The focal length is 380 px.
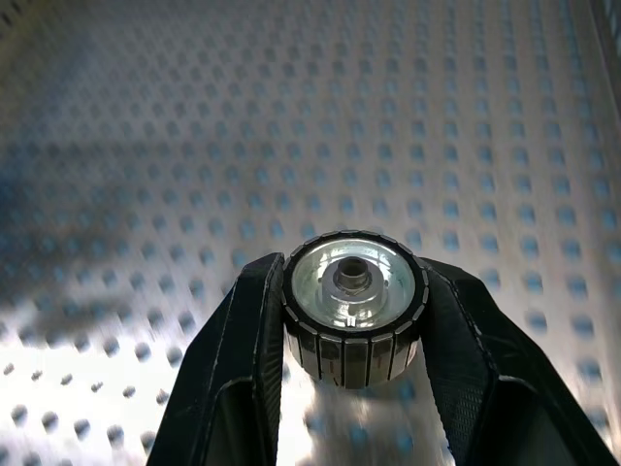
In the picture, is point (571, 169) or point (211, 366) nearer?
point (211, 366)

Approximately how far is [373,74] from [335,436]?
0.181 meters

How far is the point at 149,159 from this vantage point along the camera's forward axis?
0.701ft

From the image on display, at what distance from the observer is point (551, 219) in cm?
15.7

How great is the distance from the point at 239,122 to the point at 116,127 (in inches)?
3.11

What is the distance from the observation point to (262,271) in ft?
0.272

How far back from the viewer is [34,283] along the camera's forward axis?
0.599ft

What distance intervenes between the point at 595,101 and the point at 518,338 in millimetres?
175

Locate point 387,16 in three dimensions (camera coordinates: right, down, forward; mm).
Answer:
(51, -134, 234)

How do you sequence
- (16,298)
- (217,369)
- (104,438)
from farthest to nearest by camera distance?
1. (16,298)
2. (104,438)
3. (217,369)

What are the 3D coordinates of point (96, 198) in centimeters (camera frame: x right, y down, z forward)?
(-11.4, -1.9, 20.7)

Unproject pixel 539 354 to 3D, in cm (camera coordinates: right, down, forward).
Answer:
(3.7, 1.9, 6.1)

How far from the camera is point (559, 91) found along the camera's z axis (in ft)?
0.612

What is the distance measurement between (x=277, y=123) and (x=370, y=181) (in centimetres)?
6.4

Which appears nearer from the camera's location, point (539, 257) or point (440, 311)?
point (440, 311)

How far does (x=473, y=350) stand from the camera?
0.208ft

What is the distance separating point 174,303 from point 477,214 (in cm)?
13.7

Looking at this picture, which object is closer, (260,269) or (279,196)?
(260,269)

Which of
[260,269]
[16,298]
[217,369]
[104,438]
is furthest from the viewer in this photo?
[16,298]

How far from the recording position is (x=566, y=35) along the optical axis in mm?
203

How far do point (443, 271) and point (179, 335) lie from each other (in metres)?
0.116

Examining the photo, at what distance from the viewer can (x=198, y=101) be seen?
9.02 inches

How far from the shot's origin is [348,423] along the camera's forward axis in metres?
0.132
